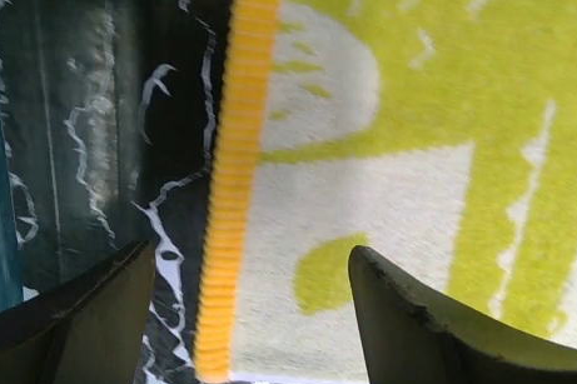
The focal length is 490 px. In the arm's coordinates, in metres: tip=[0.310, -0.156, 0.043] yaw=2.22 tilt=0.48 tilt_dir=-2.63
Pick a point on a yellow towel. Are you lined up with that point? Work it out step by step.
Yellow towel: at (446, 111)
Where the gripper would land: (246, 216)
Gap right in the picture ≈ 0.067 m
Gap up in the picture ≈ 0.039 m
Picture right, in the arm's axes = (cos(yaw), sin(yaw)) = (cos(2.22), sin(2.22)) = (-0.605, 0.797)
Picture up, in the arm's axes = (-sin(yaw), cos(yaw)) = (-0.797, -0.605)
Move = gap right * picture right + gap up * picture up = 0.067 * (-0.605, 0.797) + 0.039 * (-0.797, -0.605) = (-0.072, 0.030) m
Goal = tip + move = (0.310, -0.156) + (-0.072, 0.030) = (0.238, -0.126) m
Length of the move = sqrt((-0.072)^2 + 0.030^2) = 0.078 m
Lined up (within 0.02 m)? 0.078 >= 0.02, so no
